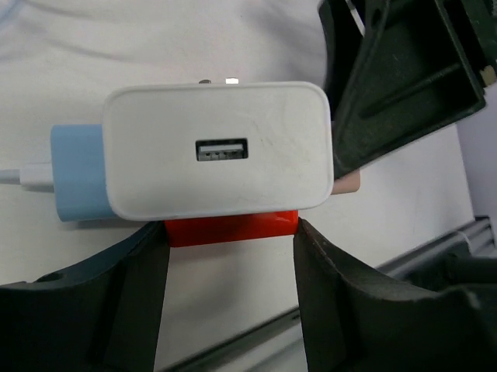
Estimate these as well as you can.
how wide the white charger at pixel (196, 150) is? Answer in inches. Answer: 1.2 inches
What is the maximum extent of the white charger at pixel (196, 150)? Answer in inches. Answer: 2.2 inches
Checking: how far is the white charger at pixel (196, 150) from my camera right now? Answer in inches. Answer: 2.8 inches
